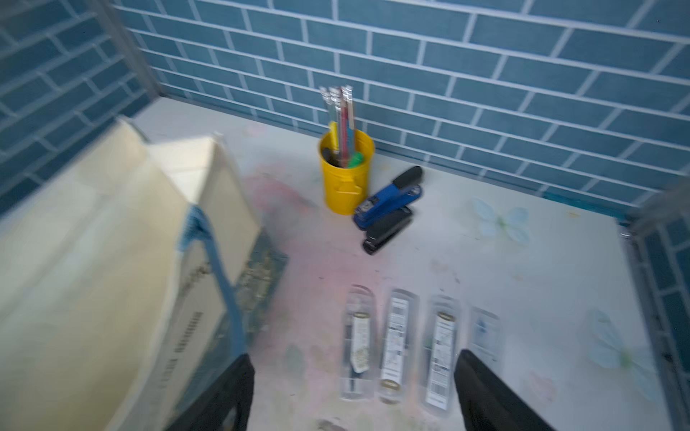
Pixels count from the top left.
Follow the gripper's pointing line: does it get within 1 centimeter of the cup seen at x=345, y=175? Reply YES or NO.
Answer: NO
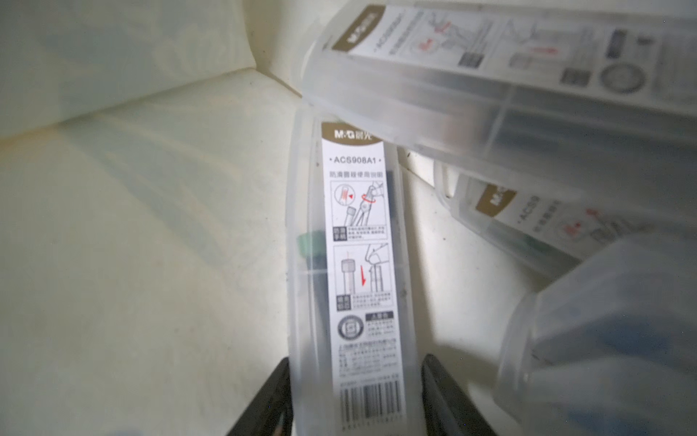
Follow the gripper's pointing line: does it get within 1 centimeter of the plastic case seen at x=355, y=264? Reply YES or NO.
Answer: NO
